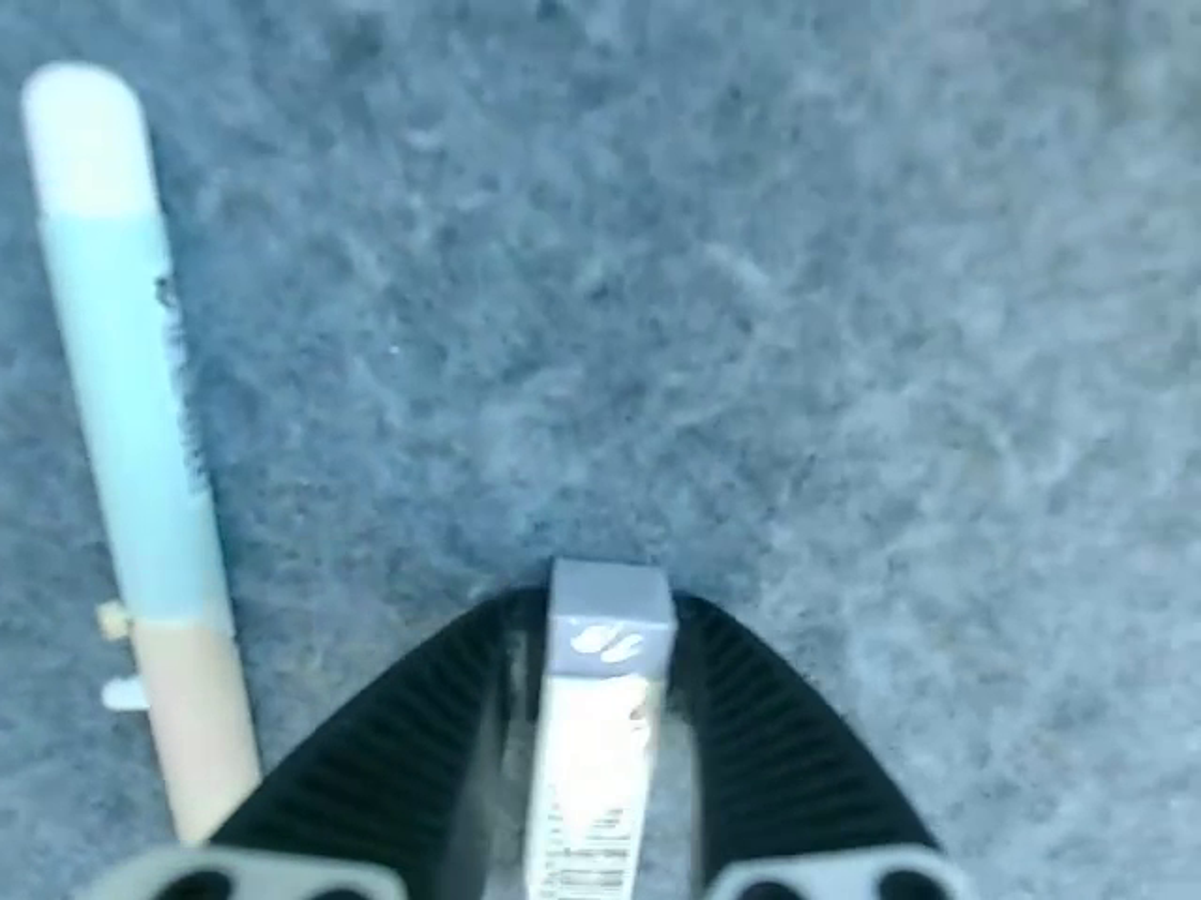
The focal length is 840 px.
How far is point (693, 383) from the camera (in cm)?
10.6
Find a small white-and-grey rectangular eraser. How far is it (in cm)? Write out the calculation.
Location: (597, 749)
Edges: (537, 727), (656, 740)
Size in the image = √((656 - 537)² + (740 - 727)²) = 120 px
Actual size ≈ 1.6 cm
Distance from the camera = focal length · actual size / size in the image = 840 · 1.6 / 120 = 11.2 cm
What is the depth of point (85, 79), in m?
0.088
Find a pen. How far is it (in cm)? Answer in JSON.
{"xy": [141, 430], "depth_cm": 9.9}
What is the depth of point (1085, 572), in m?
0.116
